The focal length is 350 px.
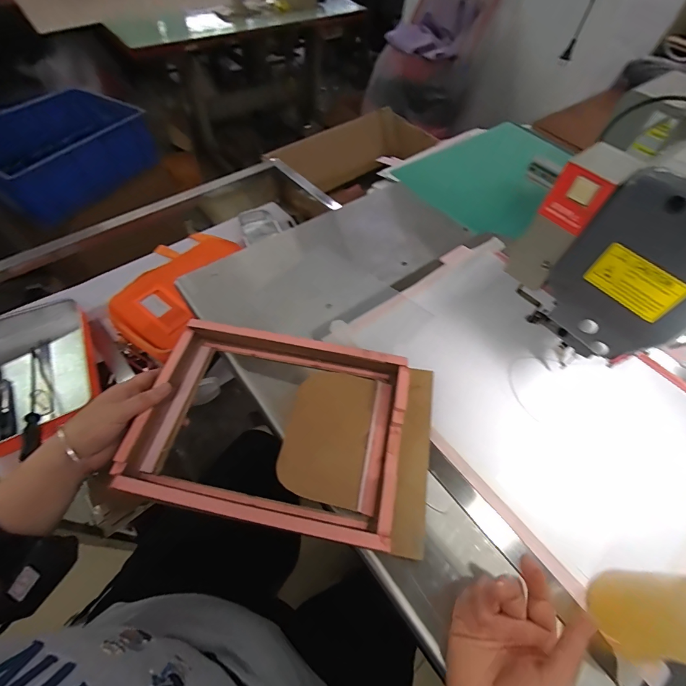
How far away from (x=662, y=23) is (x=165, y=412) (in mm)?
1891

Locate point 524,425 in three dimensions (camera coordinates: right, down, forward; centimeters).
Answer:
(21.7, 9.8, 42.2)

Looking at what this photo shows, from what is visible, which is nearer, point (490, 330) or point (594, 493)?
point (594, 493)

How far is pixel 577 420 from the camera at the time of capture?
1.407 ft

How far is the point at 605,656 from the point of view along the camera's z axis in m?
0.304

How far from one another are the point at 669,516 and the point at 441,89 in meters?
1.283

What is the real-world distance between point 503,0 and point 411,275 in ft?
3.775

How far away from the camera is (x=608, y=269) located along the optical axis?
0.295 m

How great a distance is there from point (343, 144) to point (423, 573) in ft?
3.853

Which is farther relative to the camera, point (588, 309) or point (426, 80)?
point (426, 80)

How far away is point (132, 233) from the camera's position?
0.808m

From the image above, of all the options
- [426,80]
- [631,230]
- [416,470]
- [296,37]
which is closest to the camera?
[631,230]

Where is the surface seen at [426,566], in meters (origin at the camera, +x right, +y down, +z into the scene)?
(0.080, 0.213, 0.335)

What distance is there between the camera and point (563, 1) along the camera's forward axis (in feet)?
4.050

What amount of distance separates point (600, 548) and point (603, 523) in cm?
2.5

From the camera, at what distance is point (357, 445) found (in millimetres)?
390

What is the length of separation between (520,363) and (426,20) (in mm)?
1363

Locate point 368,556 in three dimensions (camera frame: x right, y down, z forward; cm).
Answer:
(2.4, 20.3, 33.4)

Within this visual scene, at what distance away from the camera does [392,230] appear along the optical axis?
0.608m

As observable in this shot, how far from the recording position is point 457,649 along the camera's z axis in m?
0.274

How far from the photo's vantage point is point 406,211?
25.11 inches

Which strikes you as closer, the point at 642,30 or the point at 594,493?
the point at 594,493

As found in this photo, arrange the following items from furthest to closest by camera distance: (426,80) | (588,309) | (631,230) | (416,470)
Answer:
(426,80)
(416,470)
(588,309)
(631,230)
